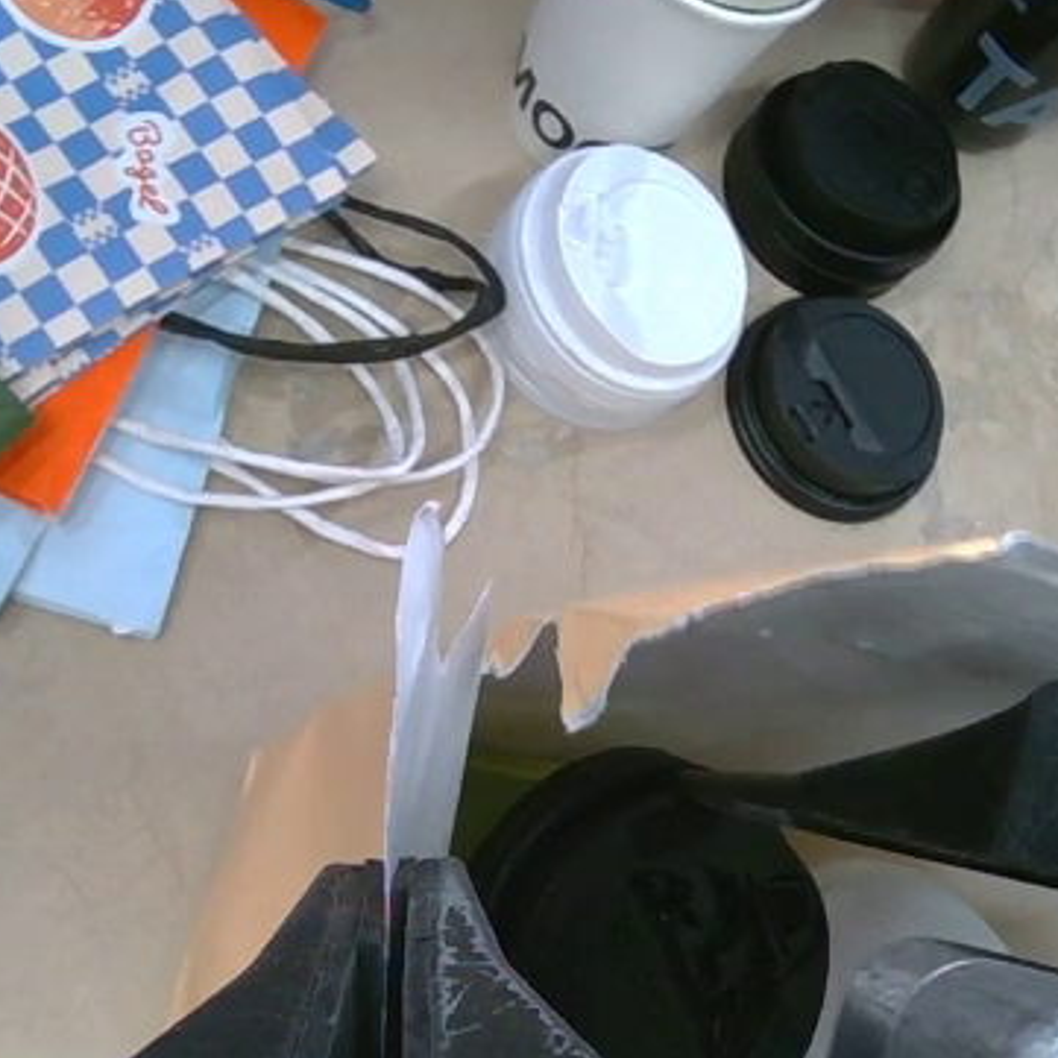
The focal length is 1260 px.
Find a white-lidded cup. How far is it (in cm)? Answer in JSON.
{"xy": [613, 244], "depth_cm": 41.4}
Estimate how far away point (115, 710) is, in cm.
37.9
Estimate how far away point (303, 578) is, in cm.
40.5
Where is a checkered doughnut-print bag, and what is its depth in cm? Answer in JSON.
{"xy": [60, 118], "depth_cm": 37.3}
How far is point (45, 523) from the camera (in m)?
0.372
